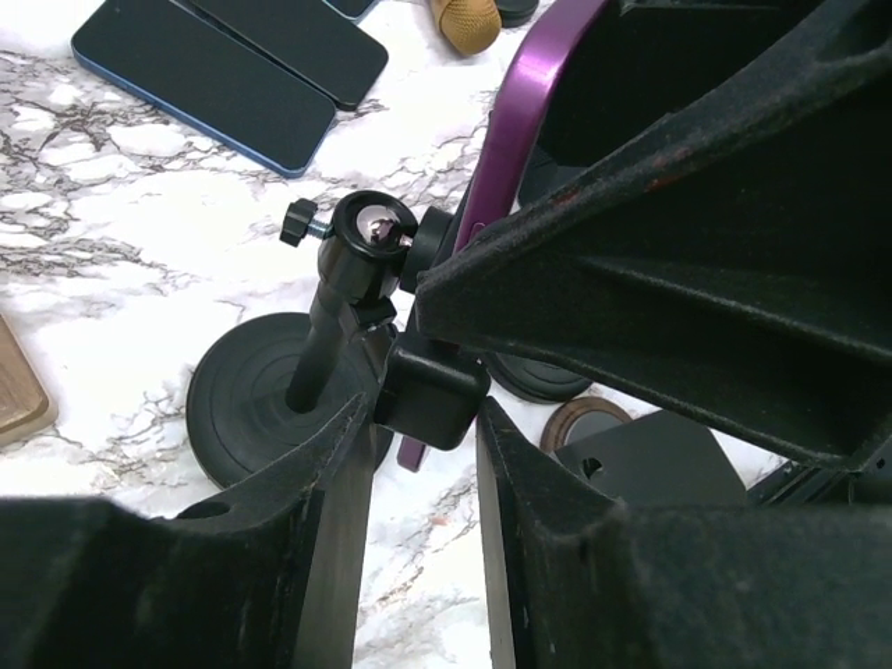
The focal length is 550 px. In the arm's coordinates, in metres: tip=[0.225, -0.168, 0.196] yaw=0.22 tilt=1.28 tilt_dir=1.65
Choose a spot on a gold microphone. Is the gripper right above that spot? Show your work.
Gold microphone: pixel (468, 24)
Spot straight below the gripper: (426, 409)
Gap right in the image ≈ 0.087 m
Gap up in the image ≈ 0.347 m
Image right, in the arm's axes = (cos(yaw), sin(yaw)) = (cos(0.22), sin(0.22)) = (0.976, 0.218)
Image up, in the arm's axes = (-sin(yaw), cos(yaw)) = (-0.218, 0.976)
Move = gap right × image right + gap up × image up = 0.087 × (0.976, 0.218) + 0.347 × (-0.218, 0.976) = (0.009, 0.358) m
New position = tip + move = (0.225, -0.168) + (0.009, 0.358) = (0.234, 0.190) m
Distance to move = √(0.009² + 0.358²) = 0.358 m
Lined up (within 0.02 m)? 0.358 ≥ 0.02, so no
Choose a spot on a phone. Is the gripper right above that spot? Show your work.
Phone: pixel (149, 48)
Spot straight below the gripper: (426, 409)
Gap right in the image ≈ -0.120 m
Gap up in the image ≈ 0.252 m
Image right, in the arm's axes = (cos(yaw), sin(yaw)) = (cos(0.22), sin(0.22)) = (0.976, 0.218)
Image up, in the arm's axes = (-sin(yaw), cos(yaw)) = (-0.218, 0.976)
Move = gap right × image right + gap up × image up = -0.120 × (0.976, 0.218) + 0.252 × (-0.218, 0.976) = (-0.172, 0.220) m
New position = tip + move = (0.225, -0.168) + (-0.172, 0.220) = (0.053, 0.052) m
Distance to move = √((-0.172)² + 0.220²) = 0.279 m
Lined up (within 0.02 m)? 0.279 ≥ 0.02, so no
